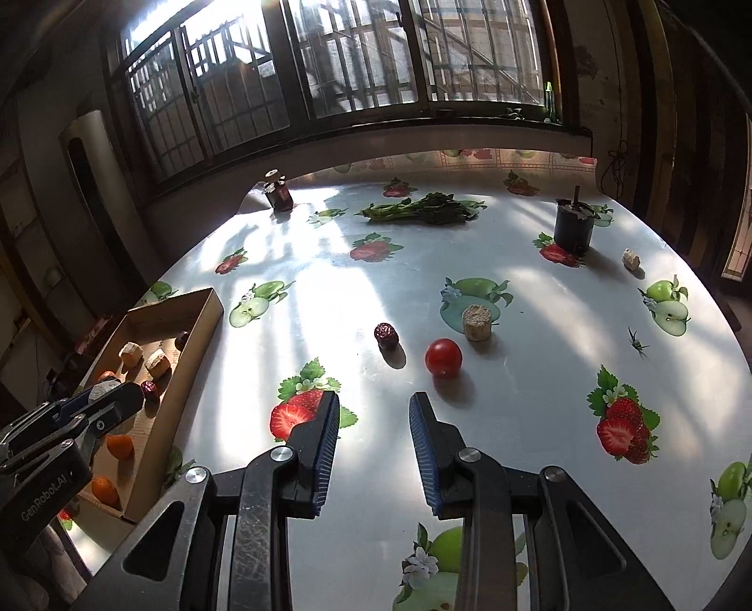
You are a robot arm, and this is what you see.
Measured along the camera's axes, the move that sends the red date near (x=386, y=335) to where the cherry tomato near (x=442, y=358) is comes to 4.2 cm to the right, 1.7 cm down and 3.5 cm back.
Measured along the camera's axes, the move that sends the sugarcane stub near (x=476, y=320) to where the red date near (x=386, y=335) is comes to 7.9 cm to the left, 1.3 cm down and 1.2 cm forward.
